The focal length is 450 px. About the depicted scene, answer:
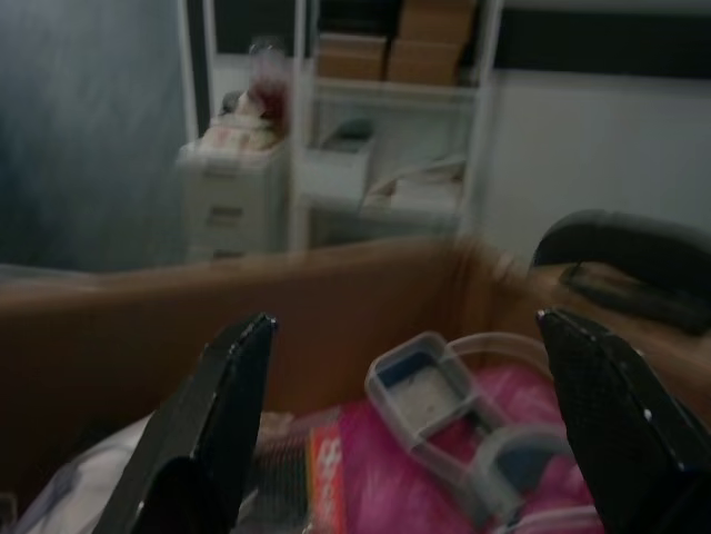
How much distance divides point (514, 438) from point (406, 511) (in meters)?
0.063

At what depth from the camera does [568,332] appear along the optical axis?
96mm

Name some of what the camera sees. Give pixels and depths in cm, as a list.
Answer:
- holder (428, 383): 26.6 cm
- pink bag (383, 478): 22.9 cm

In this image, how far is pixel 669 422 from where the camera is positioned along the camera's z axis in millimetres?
69

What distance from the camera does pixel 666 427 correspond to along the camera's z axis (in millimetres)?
68

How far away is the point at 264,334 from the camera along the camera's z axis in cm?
9.8

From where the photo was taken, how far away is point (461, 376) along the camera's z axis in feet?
0.856

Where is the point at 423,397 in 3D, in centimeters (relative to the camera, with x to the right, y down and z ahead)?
(3.6, 7.5, 25.8)

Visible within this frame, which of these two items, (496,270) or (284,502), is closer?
(284,502)

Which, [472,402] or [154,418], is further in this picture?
[472,402]

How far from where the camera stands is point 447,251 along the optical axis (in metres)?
0.417

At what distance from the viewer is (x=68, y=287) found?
278 mm

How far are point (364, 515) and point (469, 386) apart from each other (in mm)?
88

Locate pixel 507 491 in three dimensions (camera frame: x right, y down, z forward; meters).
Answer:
(0.060, 0.092, 0.185)

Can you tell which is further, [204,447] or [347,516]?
[347,516]

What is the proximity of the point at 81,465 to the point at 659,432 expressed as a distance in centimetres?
27.3

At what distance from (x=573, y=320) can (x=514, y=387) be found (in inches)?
7.39

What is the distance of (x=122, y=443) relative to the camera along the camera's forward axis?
0.247 meters
